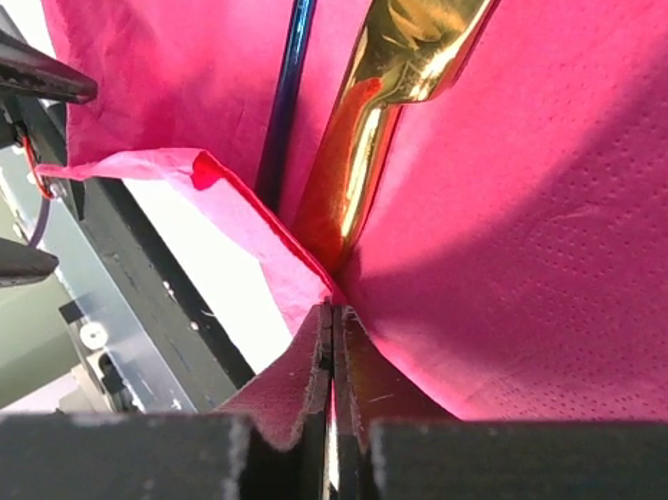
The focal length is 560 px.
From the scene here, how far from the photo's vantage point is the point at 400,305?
0.446 ft

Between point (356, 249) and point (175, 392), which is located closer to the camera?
point (356, 249)

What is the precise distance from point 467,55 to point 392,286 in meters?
0.06

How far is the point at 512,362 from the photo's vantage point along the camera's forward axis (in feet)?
0.37

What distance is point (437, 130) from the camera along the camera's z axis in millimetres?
101

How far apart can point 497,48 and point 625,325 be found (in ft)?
0.15

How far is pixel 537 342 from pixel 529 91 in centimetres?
4.7

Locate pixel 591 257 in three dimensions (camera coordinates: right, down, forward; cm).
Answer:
(4.0, 0.1, 8.7)

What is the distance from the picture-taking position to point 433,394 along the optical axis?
142mm

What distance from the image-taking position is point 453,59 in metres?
0.09

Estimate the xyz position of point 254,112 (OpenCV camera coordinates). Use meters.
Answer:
(-0.021, -0.036, 0.147)

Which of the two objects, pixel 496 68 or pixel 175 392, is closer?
pixel 496 68

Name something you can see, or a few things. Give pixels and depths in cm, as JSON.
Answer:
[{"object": "thin blue fork", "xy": [299, 46], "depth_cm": 11.8}, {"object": "magenta paper napkin", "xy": [562, 190], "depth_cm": 8.5}, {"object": "gold knife", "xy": [425, 32], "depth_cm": 8.9}]

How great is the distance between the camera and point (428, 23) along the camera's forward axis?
0.09 meters

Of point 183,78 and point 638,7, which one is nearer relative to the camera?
point 638,7

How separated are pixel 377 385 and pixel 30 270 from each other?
13.0 centimetres

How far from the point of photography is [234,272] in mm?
226

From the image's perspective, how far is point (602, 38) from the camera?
7.0cm
